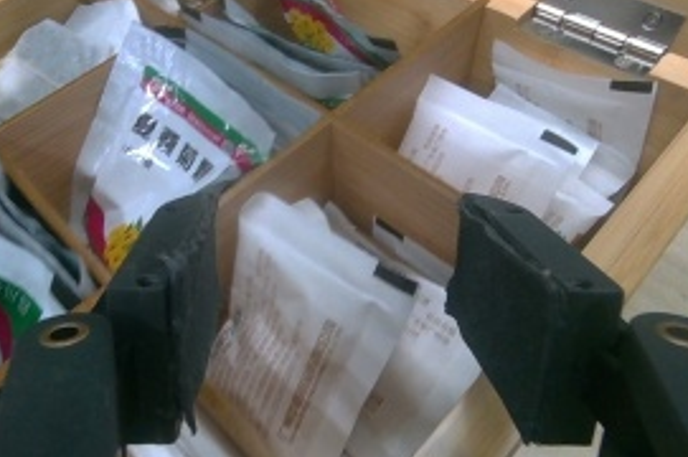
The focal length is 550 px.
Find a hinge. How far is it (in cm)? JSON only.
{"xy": [587, 16], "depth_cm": 16.2}
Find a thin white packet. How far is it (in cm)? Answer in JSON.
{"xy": [300, 333], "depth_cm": 12.8}
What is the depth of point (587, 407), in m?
0.071
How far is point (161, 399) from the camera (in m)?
0.072
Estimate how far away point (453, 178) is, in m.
0.164
